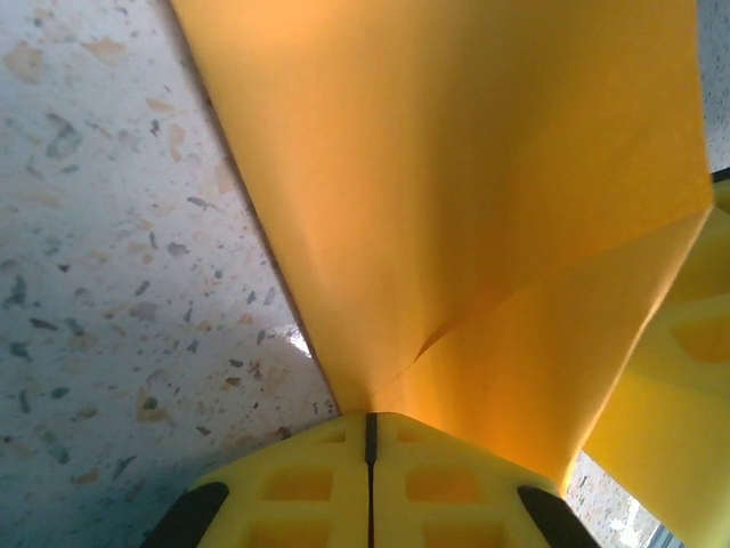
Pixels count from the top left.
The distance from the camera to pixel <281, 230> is 7.4 centimeters.
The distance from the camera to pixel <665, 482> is 7.3 centimeters.
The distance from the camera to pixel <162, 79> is 6.1 centimeters.
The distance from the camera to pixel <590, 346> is 8.0 centimeters.
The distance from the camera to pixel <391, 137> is 8.2 centimeters.
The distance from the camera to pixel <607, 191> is 9.4 centimeters.
